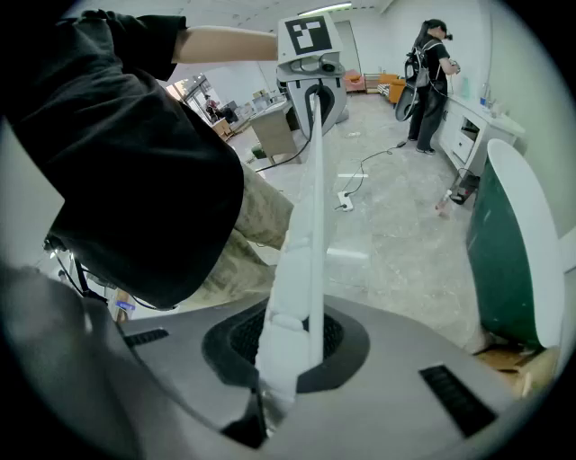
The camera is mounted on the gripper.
- farther target (the spot at pixel (283, 165), the spot at pixel (389, 175)): spot at pixel (283, 165)
- depth at the spot at pixel (345, 199) (cm): 118
- sensor-to-spot at pixel (326, 128) distance (cm): 19
- spatial distance the spot at pixel (407, 236) to the spot at pixel (369, 110) (cm): 274
